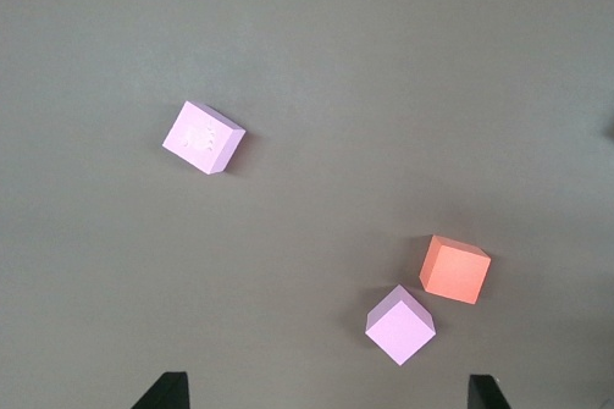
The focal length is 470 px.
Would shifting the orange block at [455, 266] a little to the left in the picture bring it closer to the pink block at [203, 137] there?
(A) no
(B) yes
B
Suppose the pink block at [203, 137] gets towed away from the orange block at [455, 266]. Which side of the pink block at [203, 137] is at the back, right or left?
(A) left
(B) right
B
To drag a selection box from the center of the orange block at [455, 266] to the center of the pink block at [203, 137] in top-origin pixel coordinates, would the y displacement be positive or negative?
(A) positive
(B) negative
B
